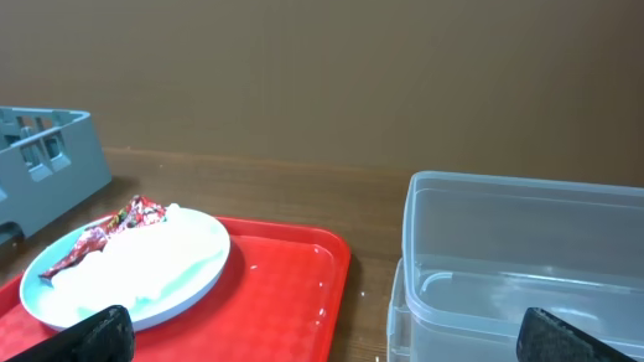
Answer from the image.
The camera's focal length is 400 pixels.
1. How far away from the viewer does the spot at <349, 119> sit, in mm?
610 mm
2. How far away from the viewer does the spot at <218, 180> sit, in mm?
593 mm
3. How far away from the viewer does the spot at <17, 332> sit, in mm?
335 mm
4. How far away from the viewer does the spot at <126, 132> sit, in mm?
701 mm
5. How far away from the viewer does the spot at <82, 179> sit, in mm?
536 mm
6. How far away from the viewer does the spot at <103, 22> sit, in mm?
623 mm
7. What is the distance between the spot at <103, 22> and the spot at <373, 296>, measured point to point, in mm?
582 mm
